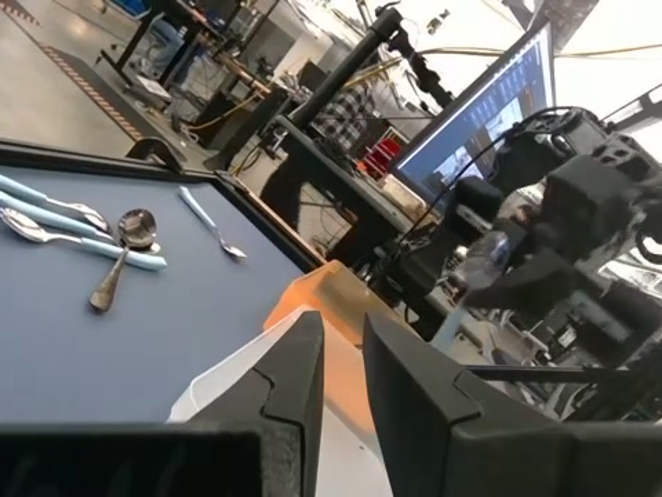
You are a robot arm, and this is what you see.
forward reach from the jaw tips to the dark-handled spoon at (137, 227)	35.1 centimeters
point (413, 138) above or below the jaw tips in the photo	above
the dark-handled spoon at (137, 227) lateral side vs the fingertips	left
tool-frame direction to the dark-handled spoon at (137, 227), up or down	down
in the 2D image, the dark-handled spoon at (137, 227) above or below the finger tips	above
